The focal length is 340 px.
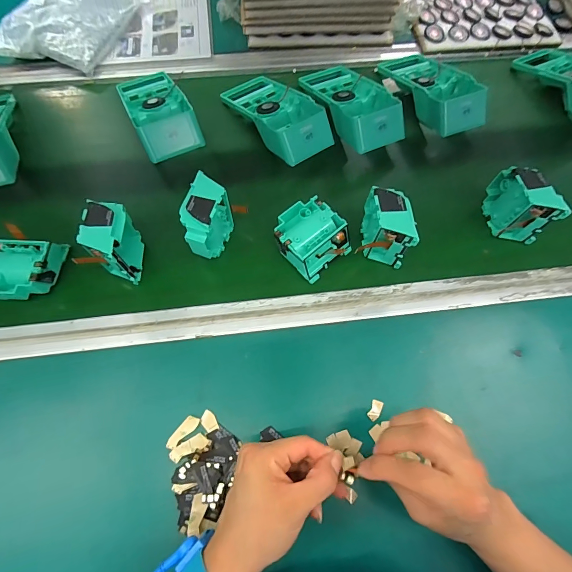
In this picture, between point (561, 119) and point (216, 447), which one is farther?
point (561, 119)

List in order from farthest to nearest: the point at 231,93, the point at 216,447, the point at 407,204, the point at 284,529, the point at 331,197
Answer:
the point at 231,93 > the point at 331,197 > the point at 407,204 > the point at 216,447 > the point at 284,529

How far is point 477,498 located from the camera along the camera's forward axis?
228 mm

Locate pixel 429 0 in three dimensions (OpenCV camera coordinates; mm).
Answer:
(261, -518, 623)

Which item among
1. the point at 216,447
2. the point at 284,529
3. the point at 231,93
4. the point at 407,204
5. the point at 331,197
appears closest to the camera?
the point at 284,529

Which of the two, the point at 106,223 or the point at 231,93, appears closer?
the point at 106,223

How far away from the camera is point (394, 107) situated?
464mm

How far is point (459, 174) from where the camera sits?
489 millimetres

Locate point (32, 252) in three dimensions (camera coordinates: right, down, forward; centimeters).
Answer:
(-28.6, -3.8, 38.7)

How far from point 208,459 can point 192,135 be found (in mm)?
397

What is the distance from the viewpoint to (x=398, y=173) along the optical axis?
49.8 centimetres

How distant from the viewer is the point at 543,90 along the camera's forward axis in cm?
55.3

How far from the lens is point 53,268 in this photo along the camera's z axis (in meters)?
0.397

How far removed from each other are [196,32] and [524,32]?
567 mm

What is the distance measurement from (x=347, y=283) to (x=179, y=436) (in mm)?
253

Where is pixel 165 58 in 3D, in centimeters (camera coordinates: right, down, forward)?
(-19.9, -37.7, 56.7)

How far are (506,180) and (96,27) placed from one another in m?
0.652

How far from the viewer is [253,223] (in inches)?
17.85

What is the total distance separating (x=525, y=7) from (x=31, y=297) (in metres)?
0.923

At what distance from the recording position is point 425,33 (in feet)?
1.926

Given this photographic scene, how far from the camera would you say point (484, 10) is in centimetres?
61.0

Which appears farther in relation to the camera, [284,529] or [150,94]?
[150,94]

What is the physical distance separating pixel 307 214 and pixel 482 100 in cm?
31.1
